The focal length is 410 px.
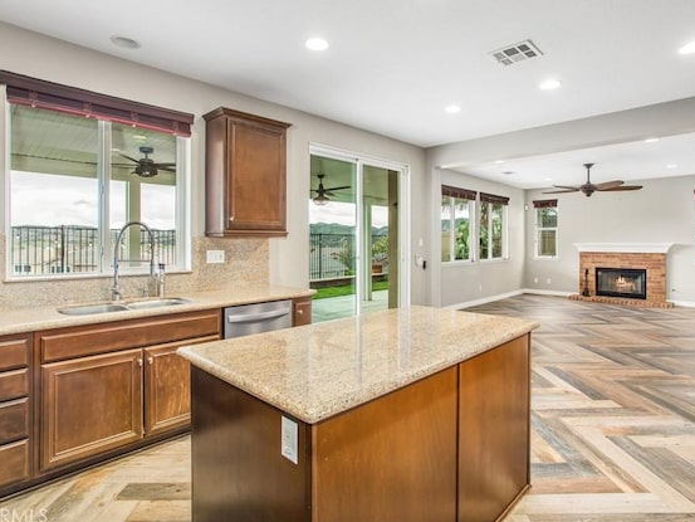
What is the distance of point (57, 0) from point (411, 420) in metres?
2.92

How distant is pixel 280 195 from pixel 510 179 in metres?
6.38

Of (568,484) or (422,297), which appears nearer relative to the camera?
(568,484)

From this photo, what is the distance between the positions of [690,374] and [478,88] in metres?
3.46

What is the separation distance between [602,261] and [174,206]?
9.00 m

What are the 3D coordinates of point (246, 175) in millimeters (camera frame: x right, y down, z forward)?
(-824, -705, 3392)

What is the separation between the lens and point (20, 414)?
2.12 m

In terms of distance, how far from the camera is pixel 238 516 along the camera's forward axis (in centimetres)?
133

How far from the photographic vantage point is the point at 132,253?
321 centimetres

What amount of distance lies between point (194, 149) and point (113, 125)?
581 millimetres

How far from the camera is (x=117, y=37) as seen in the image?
2.76 m

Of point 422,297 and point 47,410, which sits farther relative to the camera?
point 422,297

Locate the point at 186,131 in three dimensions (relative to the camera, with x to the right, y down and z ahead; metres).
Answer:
(-1.31, -1.05, 3.37)

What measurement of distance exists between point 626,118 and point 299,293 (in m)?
3.75

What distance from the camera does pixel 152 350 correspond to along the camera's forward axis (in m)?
2.55

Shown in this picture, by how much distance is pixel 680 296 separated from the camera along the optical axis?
810 cm

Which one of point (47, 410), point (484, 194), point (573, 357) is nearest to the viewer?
point (47, 410)

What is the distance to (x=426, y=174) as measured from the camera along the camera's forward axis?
5964 millimetres

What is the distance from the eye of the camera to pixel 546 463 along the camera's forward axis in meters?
2.43

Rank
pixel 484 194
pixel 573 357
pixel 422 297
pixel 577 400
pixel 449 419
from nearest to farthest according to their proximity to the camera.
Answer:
1. pixel 449 419
2. pixel 577 400
3. pixel 573 357
4. pixel 422 297
5. pixel 484 194

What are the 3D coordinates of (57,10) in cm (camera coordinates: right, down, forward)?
(-171, -148, 247)

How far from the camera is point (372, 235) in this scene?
5271 mm

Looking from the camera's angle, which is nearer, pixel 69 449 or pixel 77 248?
pixel 69 449
